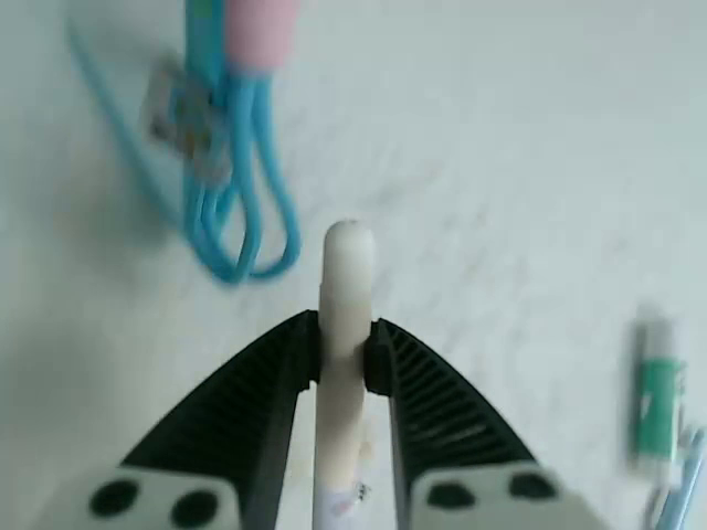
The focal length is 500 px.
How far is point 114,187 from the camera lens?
0.775 feet

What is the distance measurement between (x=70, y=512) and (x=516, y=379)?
232mm

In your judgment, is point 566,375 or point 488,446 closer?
point 488,446

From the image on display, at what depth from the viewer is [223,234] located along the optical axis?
24.2cm

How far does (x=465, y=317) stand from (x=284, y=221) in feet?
0.35

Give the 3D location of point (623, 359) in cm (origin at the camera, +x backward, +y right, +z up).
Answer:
(-28.2, 14.7, -5.3)

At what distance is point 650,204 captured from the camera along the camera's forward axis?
1.014 ft

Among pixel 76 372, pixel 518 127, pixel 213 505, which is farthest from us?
pixel 518 127

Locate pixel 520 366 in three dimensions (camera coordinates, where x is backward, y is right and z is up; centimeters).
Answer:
(-26.7, 8.4, -5.4)

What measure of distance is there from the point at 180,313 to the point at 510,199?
0.19 metres

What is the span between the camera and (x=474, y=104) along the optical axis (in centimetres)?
29.0

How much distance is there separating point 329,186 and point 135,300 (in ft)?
0.36

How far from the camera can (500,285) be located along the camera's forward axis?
10.82 inches

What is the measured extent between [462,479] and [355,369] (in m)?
0.06

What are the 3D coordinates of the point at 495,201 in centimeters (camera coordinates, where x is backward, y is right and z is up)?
(-28.4, 7.5, 3.6)

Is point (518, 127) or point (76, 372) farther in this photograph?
point (518, 127)

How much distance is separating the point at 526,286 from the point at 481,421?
7.72 inches

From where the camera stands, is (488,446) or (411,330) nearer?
(488,446)

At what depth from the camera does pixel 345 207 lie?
0.856 feet

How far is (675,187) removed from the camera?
316mm

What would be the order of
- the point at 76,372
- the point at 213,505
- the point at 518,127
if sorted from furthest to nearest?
the point at 518,127, the point at 76,372, the point at 213,505

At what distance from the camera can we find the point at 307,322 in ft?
0.44

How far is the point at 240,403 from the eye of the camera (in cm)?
10.1
